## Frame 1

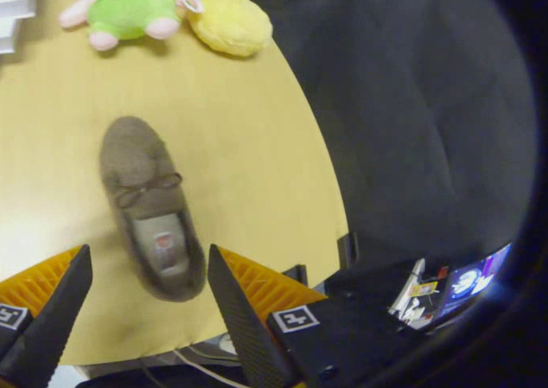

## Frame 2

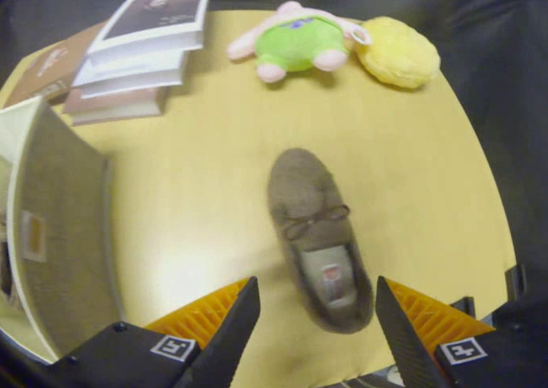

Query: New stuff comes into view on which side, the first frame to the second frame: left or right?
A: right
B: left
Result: B
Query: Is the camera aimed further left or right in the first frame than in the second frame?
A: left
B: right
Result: B
